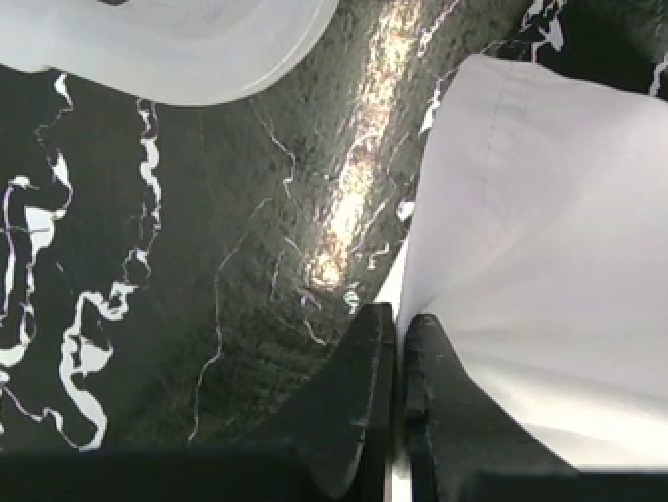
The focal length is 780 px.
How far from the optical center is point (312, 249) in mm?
298

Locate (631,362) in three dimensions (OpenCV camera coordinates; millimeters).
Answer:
(101, 38, 255)

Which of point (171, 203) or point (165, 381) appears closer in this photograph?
point (171, 203)

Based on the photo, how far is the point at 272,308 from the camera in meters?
0.314

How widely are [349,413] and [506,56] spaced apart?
18.5 centimetres

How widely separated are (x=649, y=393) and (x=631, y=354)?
1.6 cm

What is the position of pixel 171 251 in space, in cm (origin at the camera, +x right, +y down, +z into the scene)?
(-6.4, 0.0, 31.7)

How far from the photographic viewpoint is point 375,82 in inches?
10.42

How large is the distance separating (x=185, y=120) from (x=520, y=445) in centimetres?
23.3

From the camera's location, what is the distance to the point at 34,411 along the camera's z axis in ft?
1.226

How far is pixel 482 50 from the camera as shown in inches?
9.83

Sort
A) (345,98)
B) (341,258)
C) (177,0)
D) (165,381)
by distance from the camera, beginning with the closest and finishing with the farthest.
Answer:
1. (177,0)
2. (345,98)
3. (341,258)
4. (165,381)

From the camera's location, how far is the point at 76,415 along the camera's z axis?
0.368 meters

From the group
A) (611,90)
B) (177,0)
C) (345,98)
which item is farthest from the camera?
(345,98)

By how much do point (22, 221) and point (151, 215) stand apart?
0.195 ft

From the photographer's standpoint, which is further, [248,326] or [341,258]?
[248,326]

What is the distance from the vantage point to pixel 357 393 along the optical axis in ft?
0.326

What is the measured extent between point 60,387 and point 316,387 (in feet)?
0.953

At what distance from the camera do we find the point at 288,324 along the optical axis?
1.033 ft

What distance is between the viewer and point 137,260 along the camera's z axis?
32.3cm

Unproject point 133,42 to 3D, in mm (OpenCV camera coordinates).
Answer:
(-43, -45, 171)

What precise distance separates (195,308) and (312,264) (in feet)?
0.186

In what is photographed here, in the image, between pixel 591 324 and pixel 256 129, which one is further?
pixel 256 129
